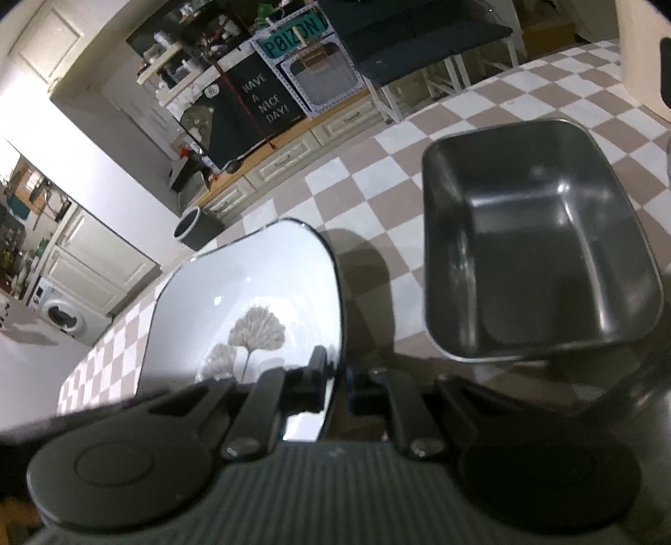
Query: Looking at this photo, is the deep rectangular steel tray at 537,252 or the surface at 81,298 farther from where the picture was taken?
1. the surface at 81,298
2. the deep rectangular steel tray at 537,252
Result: 1. the surface at 81,298
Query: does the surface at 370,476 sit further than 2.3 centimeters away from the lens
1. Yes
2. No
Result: 1. Yes
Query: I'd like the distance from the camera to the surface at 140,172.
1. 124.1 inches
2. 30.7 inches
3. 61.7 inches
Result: 3. 61.7 inches
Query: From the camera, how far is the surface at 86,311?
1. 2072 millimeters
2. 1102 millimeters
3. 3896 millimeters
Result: 1. 2072 millimeters
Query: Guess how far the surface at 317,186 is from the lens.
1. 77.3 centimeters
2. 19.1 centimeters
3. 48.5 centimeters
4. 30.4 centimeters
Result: 4. 30.4 centimeters
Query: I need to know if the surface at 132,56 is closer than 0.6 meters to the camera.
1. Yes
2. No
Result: 2. No
